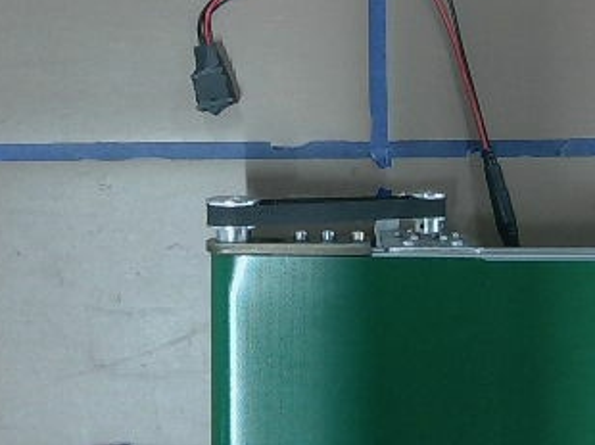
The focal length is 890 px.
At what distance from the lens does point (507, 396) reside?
17.49 inches

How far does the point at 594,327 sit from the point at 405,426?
0.344ft

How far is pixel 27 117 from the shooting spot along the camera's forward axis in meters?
0.516

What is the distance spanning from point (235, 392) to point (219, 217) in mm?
87

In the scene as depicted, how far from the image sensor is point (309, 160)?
1.675 ft

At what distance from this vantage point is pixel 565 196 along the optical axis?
1.657 feet

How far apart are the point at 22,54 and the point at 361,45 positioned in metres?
0.196

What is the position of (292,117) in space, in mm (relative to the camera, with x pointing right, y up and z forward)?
(-3, 60, 508)

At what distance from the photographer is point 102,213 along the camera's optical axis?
52.2 centimetres

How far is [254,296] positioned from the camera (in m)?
0.444

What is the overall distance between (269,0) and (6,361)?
10.27 inches

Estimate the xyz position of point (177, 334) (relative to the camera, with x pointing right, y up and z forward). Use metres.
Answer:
(-0.070, -0.065, 0.529)

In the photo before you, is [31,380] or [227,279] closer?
[227,279]

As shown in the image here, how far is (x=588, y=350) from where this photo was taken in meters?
0.440

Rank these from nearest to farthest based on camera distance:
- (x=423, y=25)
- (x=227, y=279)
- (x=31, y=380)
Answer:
(x=227, y=279) → (x=423, y=25) → (x=31, y=380)

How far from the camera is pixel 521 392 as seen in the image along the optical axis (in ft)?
1.456

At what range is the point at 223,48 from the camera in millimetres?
504

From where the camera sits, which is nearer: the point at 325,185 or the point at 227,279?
the point at 227,279

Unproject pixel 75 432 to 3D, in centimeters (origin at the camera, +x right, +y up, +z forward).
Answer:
(-13.0, -12.2, 54.1)

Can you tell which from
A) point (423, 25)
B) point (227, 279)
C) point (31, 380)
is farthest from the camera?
point (31, 380)

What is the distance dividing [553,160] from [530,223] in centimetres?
3.9

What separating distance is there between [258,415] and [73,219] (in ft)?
0.536

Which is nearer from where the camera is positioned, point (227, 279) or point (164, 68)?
point (227, 279)
